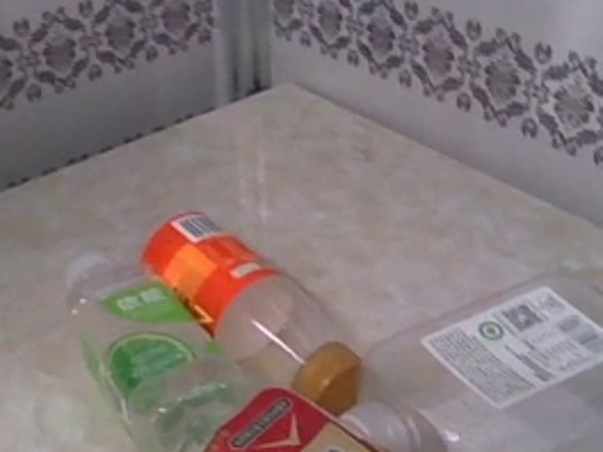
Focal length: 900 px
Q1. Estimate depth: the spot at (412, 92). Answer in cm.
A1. 74.9 centimeters

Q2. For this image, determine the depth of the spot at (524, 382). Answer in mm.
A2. 433 millimeters

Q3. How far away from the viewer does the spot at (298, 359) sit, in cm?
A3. 47.5 centimeters

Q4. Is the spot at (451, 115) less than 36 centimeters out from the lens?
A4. Nope

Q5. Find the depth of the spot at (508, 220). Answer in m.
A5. 0.651 meters

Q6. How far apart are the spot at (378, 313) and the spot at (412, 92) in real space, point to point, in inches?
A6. 9.9 inches

